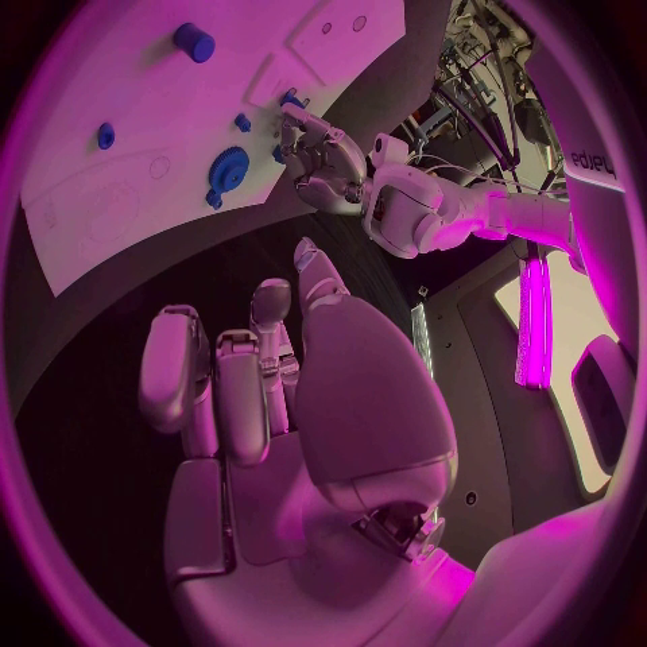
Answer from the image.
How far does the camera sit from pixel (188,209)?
0.20 meters
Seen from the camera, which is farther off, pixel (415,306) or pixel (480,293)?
Pixel (415,306)
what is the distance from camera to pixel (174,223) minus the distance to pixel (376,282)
-1.82 meters
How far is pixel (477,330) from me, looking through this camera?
1.51 meters
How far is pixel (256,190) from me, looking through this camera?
0.30 meters
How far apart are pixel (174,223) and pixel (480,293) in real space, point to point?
2.85 meters
